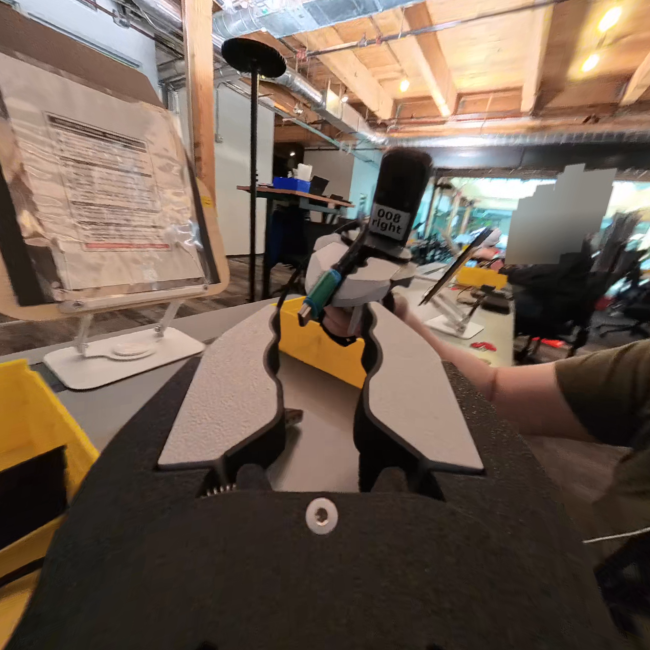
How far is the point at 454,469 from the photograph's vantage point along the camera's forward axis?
6.1 centimetres

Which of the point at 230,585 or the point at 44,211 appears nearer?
the point at 230,585

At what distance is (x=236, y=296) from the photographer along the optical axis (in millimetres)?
3298

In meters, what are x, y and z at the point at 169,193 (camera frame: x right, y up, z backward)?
(-0.276, 0.234, -0.483)

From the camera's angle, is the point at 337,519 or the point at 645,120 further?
the point at 645,120

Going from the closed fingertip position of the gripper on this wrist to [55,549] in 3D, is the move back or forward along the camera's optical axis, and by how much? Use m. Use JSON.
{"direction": "back", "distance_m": 0.096}

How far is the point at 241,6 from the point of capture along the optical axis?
228.8cm

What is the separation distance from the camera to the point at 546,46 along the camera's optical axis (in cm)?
354.6

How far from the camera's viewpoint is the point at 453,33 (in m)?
3.573

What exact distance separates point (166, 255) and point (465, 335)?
933 millimetres

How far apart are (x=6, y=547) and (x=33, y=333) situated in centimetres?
249.2

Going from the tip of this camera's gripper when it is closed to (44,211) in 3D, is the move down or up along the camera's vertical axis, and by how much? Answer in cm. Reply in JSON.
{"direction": "up", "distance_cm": 14.0}

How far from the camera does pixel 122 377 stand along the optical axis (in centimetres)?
45.0

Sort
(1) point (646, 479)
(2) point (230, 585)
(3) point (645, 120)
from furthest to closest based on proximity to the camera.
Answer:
(3) point (645, 120) > (1) point (646, 479) > (2) point (230, 585)

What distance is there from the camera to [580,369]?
0.350m

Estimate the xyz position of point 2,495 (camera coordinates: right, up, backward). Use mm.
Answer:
(-250, -133, -212)

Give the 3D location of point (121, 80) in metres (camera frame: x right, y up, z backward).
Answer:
(-0.349, 0.419, -0.467)

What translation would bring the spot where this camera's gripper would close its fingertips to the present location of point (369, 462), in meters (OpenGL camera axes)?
(0.059, -0.186, -0.209)

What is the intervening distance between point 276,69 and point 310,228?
1.161 m

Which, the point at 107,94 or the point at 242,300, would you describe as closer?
the point at 107,94

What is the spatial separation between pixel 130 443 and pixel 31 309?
425mm

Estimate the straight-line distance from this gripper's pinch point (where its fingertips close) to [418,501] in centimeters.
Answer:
10.3

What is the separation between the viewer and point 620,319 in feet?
12.948

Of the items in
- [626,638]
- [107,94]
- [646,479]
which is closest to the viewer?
[626,638]

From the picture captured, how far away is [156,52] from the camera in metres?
3.380

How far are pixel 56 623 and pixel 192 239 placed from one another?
0.561 m
